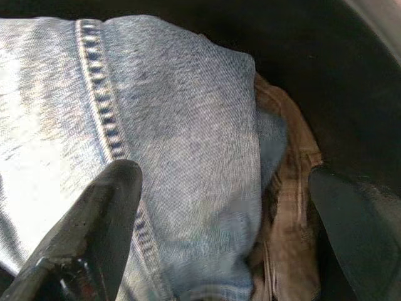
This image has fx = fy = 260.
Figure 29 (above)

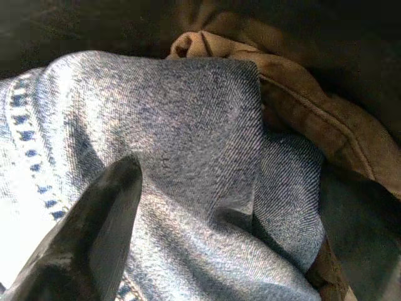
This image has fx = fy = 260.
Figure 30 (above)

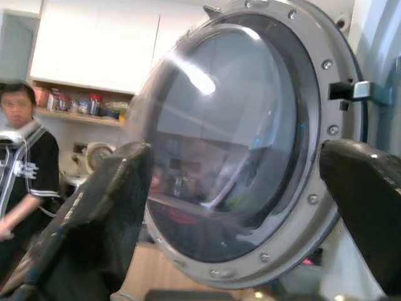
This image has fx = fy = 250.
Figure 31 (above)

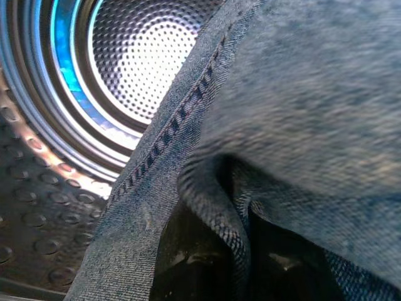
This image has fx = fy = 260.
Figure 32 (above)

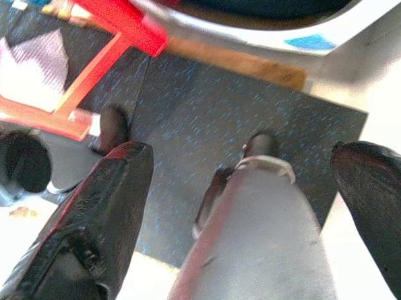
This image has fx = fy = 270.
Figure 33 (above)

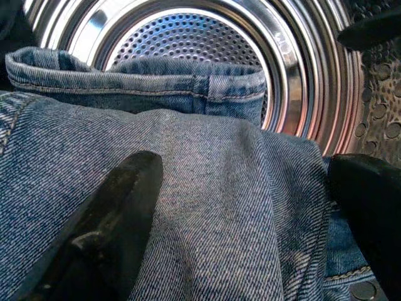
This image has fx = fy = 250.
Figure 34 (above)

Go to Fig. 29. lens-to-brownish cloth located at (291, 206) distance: 7.4 in.
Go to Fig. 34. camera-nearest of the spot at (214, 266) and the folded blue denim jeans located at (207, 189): The spot at (214, 266).
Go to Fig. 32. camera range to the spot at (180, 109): 4.0 in.
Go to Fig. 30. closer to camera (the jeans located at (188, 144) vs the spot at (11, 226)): The jeans located at (188, 144).
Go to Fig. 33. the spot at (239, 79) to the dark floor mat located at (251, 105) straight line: 2.4 in.
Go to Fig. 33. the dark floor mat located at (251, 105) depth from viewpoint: 23.0 in.
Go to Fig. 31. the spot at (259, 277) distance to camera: 11.6 in.
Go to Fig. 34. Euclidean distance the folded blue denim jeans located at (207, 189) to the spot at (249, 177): 0.7 in.
